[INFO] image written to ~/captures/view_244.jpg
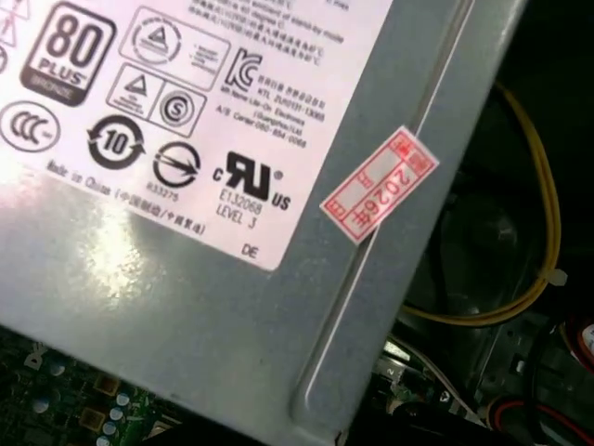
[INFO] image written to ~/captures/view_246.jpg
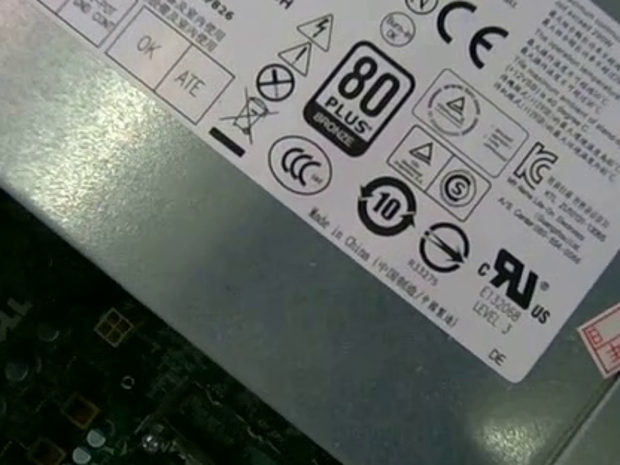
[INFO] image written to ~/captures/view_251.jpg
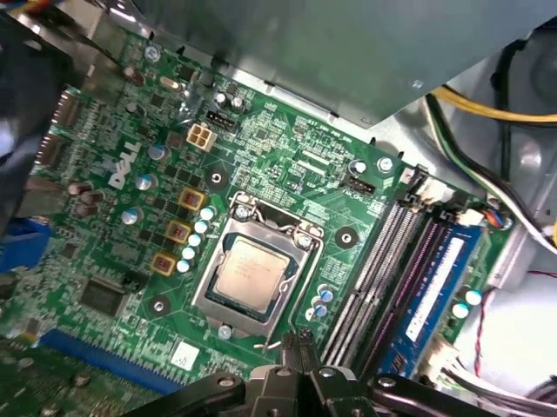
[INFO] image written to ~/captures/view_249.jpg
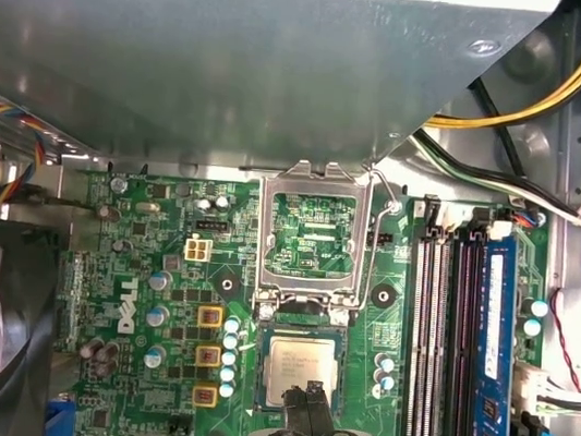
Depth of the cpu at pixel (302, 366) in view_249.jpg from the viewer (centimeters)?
19.8 cm
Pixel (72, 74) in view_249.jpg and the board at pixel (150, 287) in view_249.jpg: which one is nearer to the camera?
Pixel (72, 74) in view_249.jpg
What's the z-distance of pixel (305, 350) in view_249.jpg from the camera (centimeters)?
19.9 cm
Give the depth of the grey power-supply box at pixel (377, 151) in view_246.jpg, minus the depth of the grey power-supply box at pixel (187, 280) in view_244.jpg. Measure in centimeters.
2.3 cm
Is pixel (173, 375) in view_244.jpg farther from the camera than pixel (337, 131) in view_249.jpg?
No
